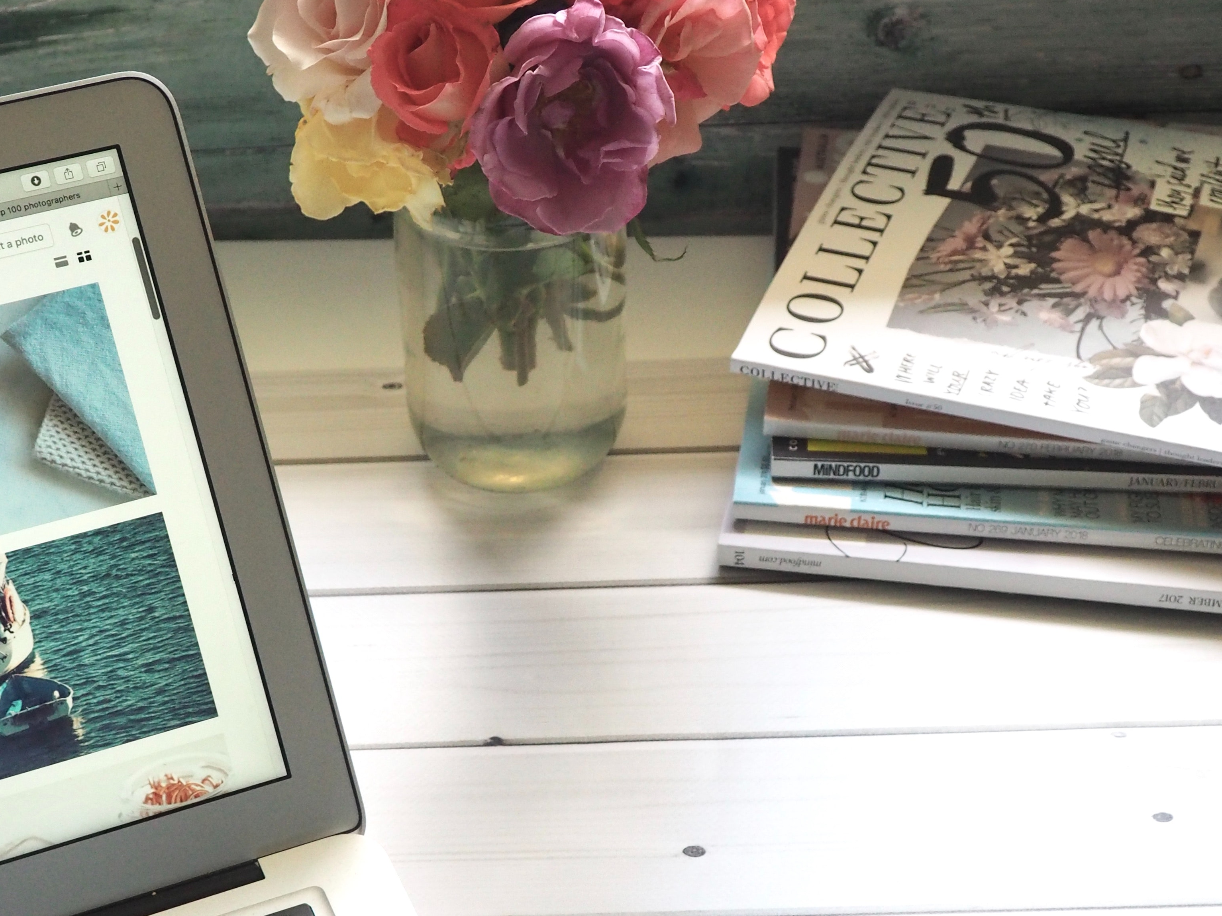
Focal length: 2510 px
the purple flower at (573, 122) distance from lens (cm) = 82.1
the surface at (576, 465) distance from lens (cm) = 98.7
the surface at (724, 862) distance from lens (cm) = 82.1
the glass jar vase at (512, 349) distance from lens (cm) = 94.4
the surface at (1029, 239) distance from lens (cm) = 99.9
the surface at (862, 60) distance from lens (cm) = 112.0
